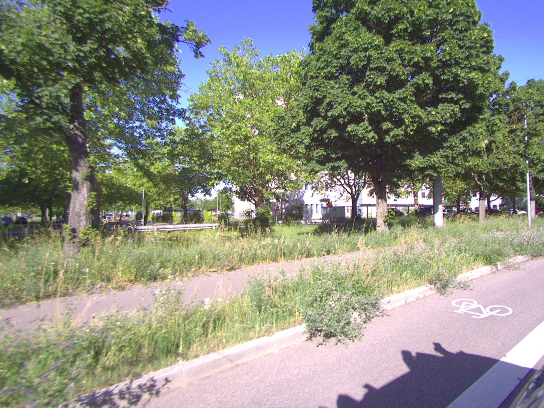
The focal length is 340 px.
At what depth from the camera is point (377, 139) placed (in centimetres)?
1352

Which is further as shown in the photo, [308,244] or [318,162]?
[318,162]

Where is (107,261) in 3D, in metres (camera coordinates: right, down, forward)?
(-3.29, 1.10, 6.85)

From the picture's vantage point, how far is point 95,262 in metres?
6.91

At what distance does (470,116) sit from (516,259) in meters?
6.76

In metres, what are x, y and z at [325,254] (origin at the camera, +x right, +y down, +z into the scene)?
(1.59, 1.45, 9.97)

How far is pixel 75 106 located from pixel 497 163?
2019 cm

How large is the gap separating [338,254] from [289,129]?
6009 millimetres

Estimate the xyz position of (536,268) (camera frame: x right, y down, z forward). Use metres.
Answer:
(6.05, 1.42, 7.59)

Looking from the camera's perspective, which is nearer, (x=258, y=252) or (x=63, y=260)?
(x=63, y=260)

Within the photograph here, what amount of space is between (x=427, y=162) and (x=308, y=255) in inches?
220

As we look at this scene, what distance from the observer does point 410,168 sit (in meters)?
13.1

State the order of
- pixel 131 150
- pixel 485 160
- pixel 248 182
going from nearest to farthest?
pixel 485 160
pixel 131 150
pixel 248 182

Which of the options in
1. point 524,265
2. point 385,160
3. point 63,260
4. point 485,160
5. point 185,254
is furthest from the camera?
point 485,160

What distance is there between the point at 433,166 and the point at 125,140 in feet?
52.3

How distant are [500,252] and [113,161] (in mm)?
33282

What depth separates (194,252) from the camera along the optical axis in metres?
7.35

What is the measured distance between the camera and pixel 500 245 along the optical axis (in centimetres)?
890

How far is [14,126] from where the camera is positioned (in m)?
15.0

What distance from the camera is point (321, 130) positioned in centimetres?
1300

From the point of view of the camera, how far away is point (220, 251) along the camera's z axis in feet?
28.7

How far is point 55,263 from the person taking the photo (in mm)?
6056
